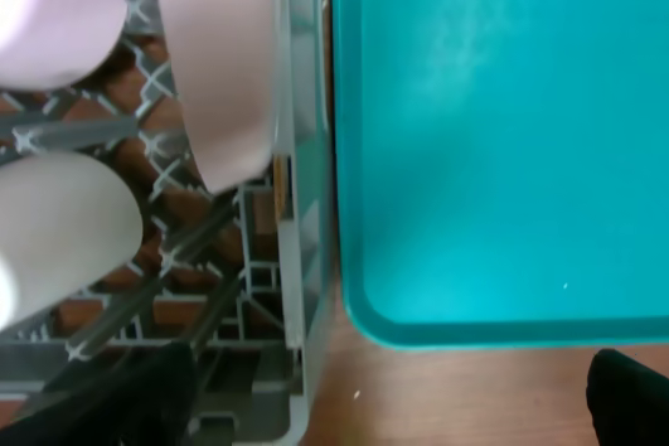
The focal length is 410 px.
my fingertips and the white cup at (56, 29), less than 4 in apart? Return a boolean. False
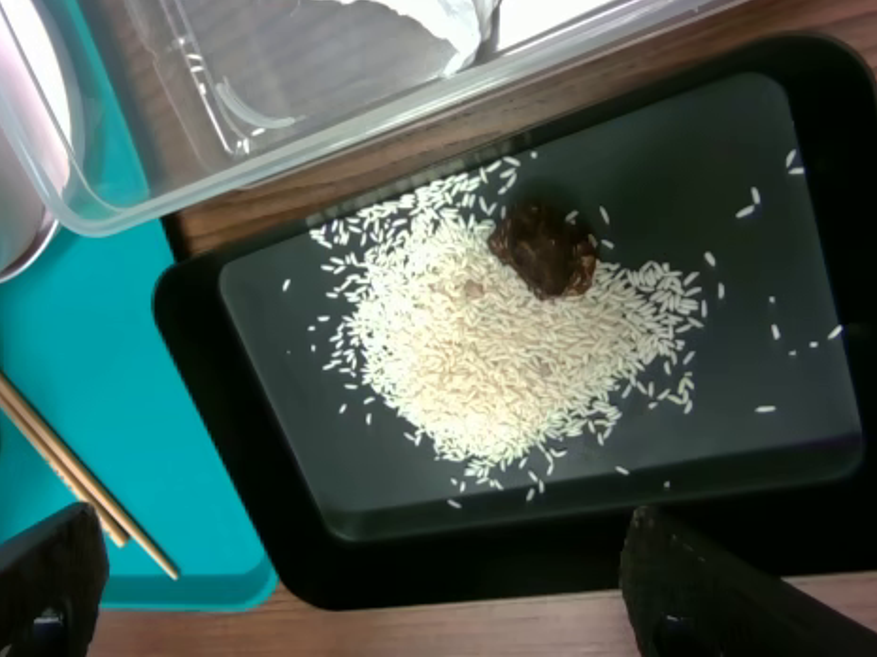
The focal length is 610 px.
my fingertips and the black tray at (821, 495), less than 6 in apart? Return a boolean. False
